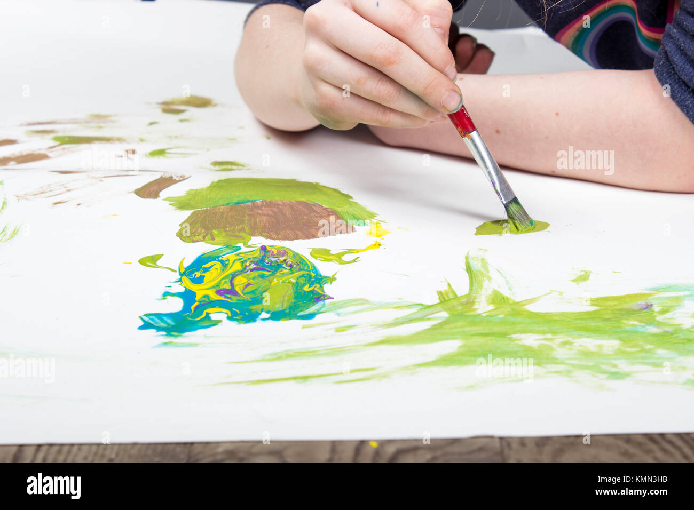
Q: In three-dimensional space, how far apart are the paintbrush at x=491, y=170 and the swirled multicolored paint blob at x=243, y=288? Measure in inches.
A: 5.7
Q: In the actual world, the spot at x=605, y=264 is how far from the spot at x=314, y=336? Measure in inches.
A: 5.8
Q: depth from camera for the swirled multicolored paint blob at x=243, y=288
Measure in inches.
A: 15.4
Q: Figure out whether the spot at x=605, y=264 or the spot at x=226, y=348 is nearer the camera.
A: spot at x=226, y=348
